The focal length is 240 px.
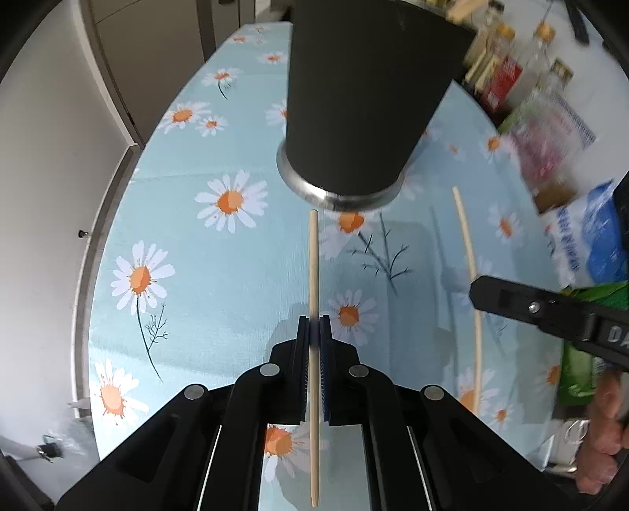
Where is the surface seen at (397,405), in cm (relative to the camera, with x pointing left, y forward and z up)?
(-2.4, 6.1, -4.3)

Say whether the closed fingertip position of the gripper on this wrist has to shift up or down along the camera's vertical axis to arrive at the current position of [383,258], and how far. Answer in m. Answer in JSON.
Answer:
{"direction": "up", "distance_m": 0.038}

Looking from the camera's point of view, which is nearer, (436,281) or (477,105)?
(436,281)

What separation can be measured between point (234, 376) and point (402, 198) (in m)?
0.201

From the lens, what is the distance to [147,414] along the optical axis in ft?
0.402

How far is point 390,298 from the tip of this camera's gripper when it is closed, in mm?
71

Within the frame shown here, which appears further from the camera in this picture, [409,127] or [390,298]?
[390,298]

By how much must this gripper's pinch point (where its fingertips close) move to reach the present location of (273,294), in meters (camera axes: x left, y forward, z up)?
(0.030, 0.037, 0.013)

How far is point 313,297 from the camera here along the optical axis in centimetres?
13.3

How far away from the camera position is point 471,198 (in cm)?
22.3

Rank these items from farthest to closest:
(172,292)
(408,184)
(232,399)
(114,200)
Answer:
(114,200)
(408,184)
(172,292)
(232,399)

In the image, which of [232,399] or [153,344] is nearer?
[232,399]

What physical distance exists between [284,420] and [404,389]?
4.3 centimetres

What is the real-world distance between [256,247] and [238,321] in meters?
0.056

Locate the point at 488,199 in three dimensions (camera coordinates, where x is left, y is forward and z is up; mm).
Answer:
(-205, 228, 76)

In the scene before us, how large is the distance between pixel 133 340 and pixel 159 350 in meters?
0.026

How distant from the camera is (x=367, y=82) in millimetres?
94

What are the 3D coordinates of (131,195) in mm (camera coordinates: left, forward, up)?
(181, 180, 66)

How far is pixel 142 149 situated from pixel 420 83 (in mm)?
1901

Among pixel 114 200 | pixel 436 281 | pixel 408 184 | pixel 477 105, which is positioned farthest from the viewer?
pixel 114 200

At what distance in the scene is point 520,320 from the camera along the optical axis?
8.6 cm

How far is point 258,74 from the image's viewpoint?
0.268 metres

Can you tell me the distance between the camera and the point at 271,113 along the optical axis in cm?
23.3

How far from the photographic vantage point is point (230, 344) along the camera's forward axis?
0.152m

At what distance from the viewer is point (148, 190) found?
184 mm

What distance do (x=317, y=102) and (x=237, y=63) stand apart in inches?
12.24

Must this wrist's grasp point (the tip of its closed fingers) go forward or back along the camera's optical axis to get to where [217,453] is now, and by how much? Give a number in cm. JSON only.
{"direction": "back", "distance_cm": 8.8}
